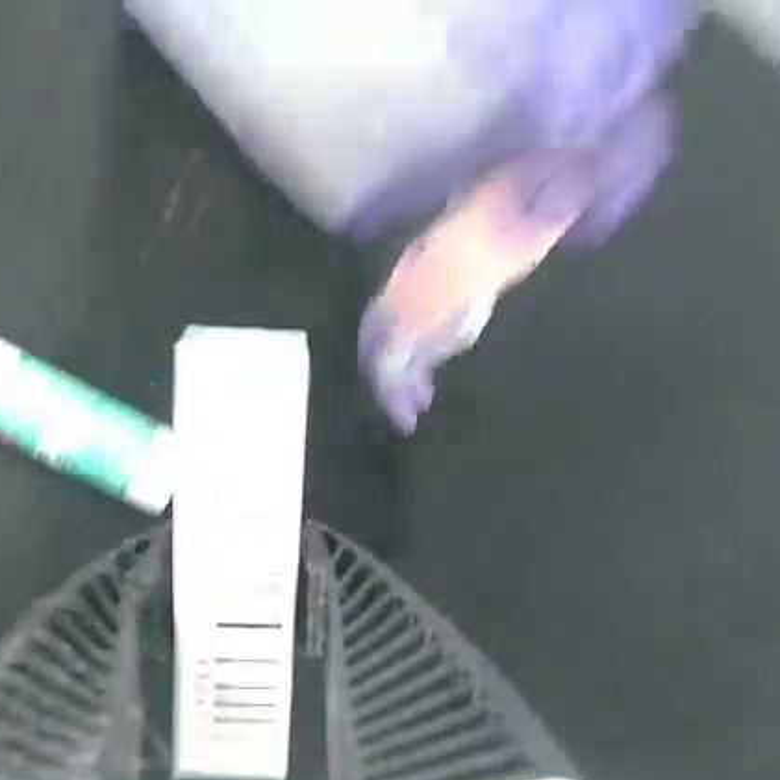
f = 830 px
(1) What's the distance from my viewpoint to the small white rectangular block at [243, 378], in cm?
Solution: 11.0 cm
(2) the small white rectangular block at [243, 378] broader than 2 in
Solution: no
